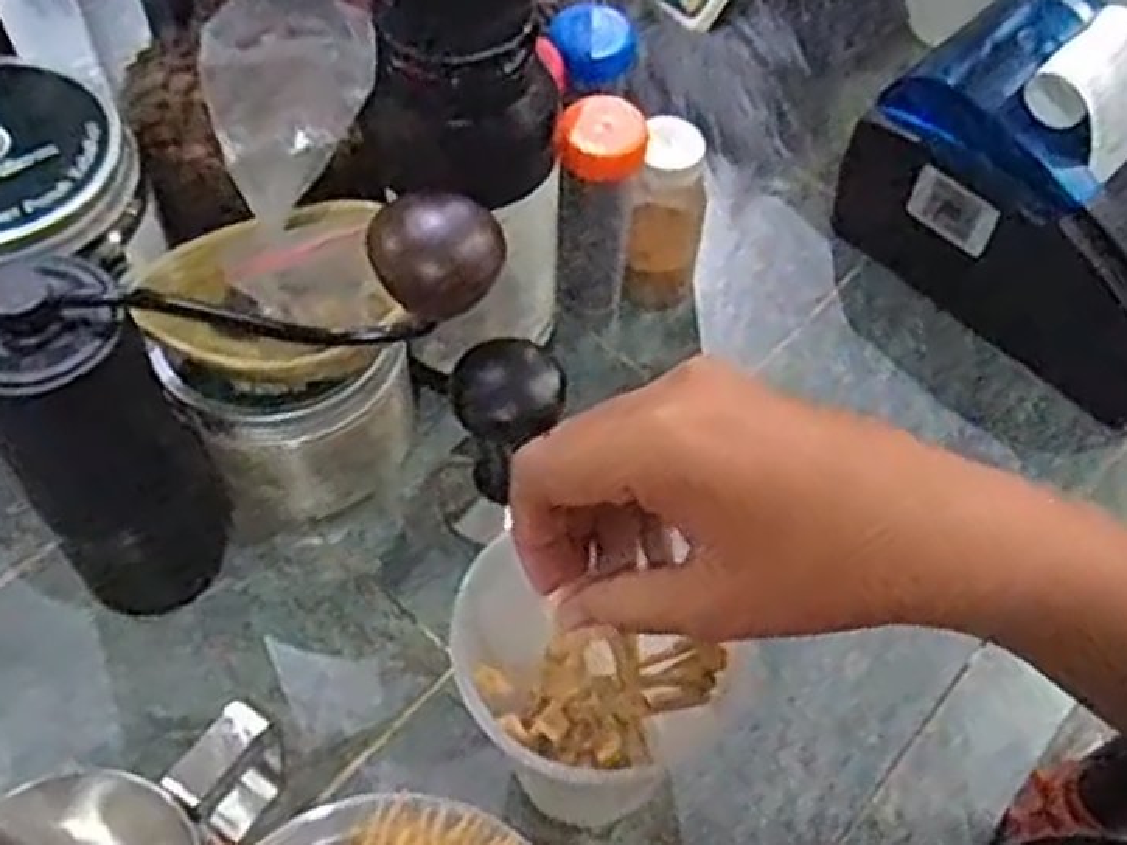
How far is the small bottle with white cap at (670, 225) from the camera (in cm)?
52.9
